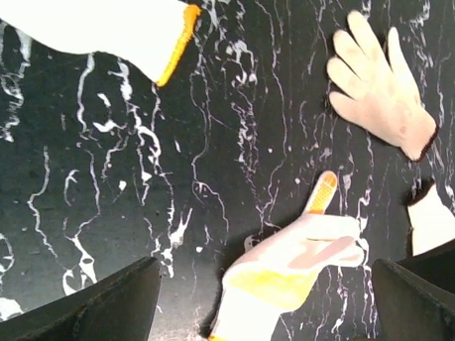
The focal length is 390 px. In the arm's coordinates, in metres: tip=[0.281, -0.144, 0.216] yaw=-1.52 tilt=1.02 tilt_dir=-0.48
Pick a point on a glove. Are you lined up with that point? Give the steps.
Glove: pixel (269, 283)
Spot straight below the gripper: (102, 231)
Error right in the image ≈ 0.147 m
Error up in the image ≈ -0.056 m
Image right, in the arm's axes = (cos(yaw), sin(yaw)) = (cos(-1.52), sin(-1.52)) = (0.051, -0.999)
Image up, in the arm's axes = (-sin(yaw), cos(yaw)) = (0.999, 0.051)
Move = error right * image right + error up * image up = 0.147 * (0.051, -0.999) + (-0.056) * (0.999, 0.051) = (-0.048, -0.150) m
Goal = tip + move = (0.281, -0.144) + (-0.048, -0.150) = (0.233, -0.294) m
Length of the move = sqrt((-0.048)^2 + (-0.150)^2) = 0.157 m
Lined up (within 0.02 m)? 0.157 >= 0.02, so no
